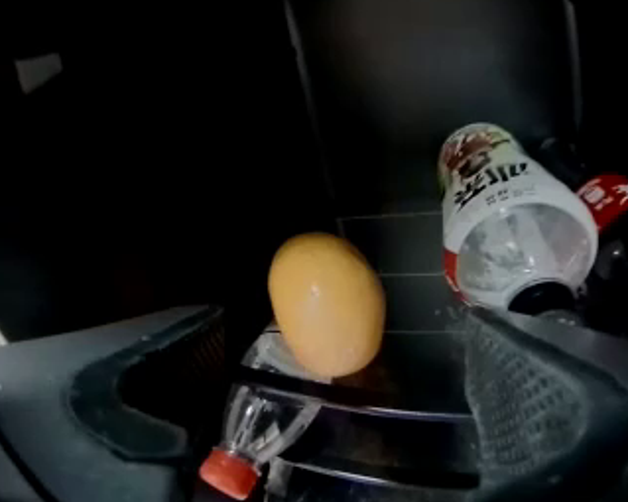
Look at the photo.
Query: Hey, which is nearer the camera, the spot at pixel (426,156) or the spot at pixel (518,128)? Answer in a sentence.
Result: Of the spot at pixel (426,156) and the spot at pixel (518,128), the lower depth value goes to the spot at pixel (518,128).
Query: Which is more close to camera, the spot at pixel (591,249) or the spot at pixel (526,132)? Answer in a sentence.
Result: Of the spot at pixel (526,132) and the spot at pixel (591,249), the one nearer the lens is the spot at pixel (591,249).
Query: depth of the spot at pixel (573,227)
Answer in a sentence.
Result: Along the camera's viewing axis, the spot at pixel (573,227) is 123 mm out.
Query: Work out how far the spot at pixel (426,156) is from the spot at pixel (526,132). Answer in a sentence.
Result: The distance separating the spot at pixel (426,156) and the spot at pixel (526,132) is roughly 110 mm.
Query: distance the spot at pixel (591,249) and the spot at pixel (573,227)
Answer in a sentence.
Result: The straight-line distance between the spot at pixel (591,249) and the spot at pixel (573,227) is 18 mm.
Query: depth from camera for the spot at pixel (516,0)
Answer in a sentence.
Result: The camera is separated from the spot at pixel (516,0) by 172 mm.
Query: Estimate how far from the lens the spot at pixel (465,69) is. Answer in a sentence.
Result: The spot at pixel (465,69) has a depth from the camera of 232 mm.
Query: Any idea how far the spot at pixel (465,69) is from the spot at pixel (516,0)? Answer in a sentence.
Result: The 3D distance between the spot at pixel (465,69) and the spot at pixel (516,0) comes to 85 mm.
